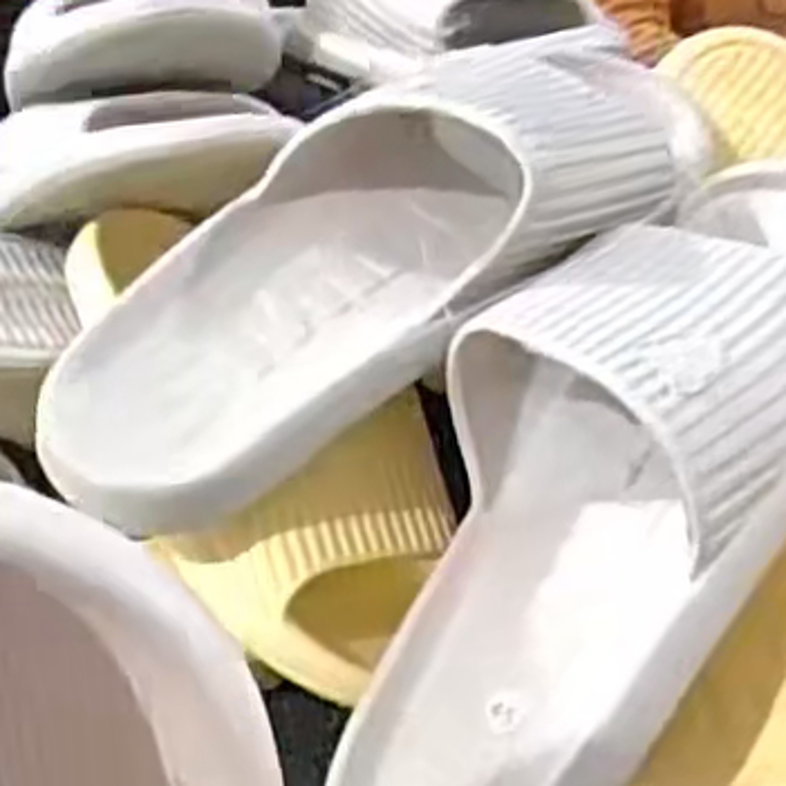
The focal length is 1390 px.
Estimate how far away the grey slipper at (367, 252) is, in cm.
49.6
